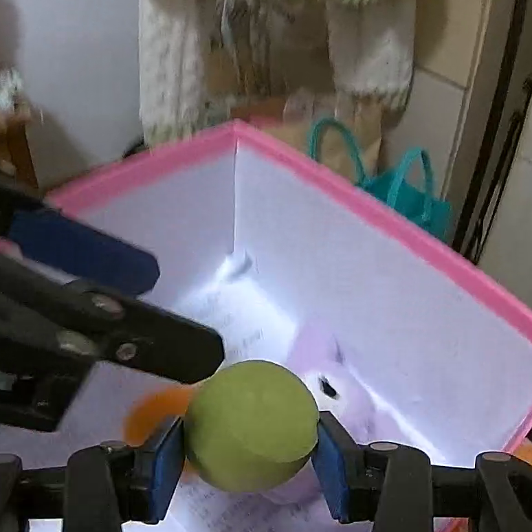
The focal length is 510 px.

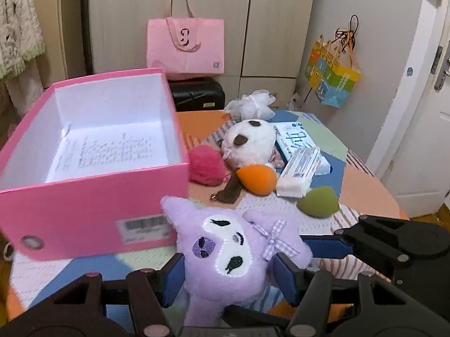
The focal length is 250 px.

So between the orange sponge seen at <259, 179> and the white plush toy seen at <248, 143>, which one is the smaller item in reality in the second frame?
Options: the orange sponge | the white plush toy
the orange sponge
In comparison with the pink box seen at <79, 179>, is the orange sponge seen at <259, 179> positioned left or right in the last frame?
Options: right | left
right
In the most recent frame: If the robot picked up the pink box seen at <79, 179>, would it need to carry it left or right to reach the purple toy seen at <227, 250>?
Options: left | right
right
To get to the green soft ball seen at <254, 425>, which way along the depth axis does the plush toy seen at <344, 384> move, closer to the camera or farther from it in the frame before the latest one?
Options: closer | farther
closer
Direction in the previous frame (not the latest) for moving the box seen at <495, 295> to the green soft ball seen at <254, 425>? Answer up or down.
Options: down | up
down
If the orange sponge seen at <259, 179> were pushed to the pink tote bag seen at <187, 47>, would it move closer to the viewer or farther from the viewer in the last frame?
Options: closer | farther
farther
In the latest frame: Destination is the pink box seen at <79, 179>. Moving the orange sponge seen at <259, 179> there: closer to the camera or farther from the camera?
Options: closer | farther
closer
